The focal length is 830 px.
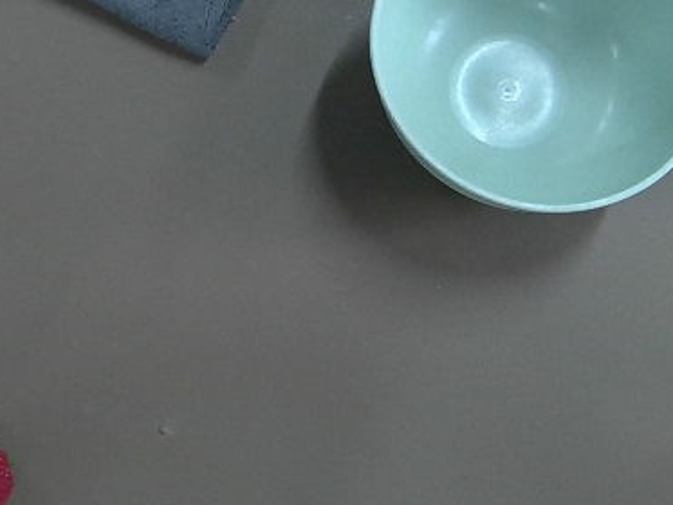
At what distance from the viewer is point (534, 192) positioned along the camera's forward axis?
340mm

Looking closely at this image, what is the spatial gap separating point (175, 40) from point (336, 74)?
7.4 cm

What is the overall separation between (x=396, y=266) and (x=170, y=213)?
102mm

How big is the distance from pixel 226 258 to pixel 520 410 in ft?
0.461

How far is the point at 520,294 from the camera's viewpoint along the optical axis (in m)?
0.367

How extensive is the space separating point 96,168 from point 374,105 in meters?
0.128

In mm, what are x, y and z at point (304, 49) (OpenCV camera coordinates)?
(-15, -93, 379)

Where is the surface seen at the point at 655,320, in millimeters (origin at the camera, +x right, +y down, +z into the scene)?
(137, 29, 368)

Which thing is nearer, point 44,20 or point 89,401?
point 89,401

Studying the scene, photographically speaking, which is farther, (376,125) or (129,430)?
(376,125)

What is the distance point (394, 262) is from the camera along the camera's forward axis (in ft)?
1.201

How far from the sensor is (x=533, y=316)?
0.366 meters

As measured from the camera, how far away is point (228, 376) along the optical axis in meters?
0.355

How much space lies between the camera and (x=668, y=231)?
0.375 meters

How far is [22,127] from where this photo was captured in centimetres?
36.6

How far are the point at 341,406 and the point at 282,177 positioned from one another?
10.3cm

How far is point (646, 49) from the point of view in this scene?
35.1 cm

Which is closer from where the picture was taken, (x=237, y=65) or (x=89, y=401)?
(x=89, y=401)

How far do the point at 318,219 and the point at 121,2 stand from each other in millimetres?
132

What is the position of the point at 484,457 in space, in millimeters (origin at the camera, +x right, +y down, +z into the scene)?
(61, 85, 355)

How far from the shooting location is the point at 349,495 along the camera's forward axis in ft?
1.148
